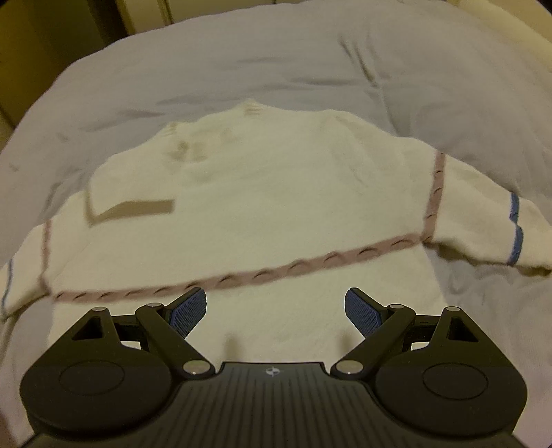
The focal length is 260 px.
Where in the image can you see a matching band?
[435,196]

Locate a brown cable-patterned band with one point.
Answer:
[262,272]

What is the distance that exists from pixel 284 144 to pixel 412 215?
0.175 meters

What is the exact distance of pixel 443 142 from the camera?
29.1 centimetres

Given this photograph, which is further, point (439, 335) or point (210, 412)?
point (439, 335)

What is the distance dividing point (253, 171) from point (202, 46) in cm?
45.2

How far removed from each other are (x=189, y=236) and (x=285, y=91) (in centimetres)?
26.9

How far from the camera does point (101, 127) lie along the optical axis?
14.54 inches

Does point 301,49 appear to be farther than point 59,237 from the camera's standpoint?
Yes

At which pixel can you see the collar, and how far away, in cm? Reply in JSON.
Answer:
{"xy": [250, 109], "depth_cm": 34.6}

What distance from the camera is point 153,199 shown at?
29.0 cm

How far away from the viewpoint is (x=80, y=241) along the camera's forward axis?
0.266 meters

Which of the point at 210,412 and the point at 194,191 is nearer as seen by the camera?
the point at 210,412

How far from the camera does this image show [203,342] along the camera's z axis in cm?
20.4

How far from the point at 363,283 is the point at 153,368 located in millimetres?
199

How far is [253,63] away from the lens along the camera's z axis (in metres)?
0.413

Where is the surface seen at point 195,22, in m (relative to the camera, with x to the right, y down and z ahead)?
(-0.275, -0.702, 0.606)

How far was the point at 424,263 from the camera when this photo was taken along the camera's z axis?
22.2 cm

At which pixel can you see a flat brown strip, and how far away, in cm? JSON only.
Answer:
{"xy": [138, 209], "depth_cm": 28.6}

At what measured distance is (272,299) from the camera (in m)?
0.222

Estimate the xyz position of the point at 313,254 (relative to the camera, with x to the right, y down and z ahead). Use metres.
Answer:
(0.033, 0.017, 0.241)

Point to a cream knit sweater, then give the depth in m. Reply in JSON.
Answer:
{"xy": [276, 193], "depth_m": 0.278}
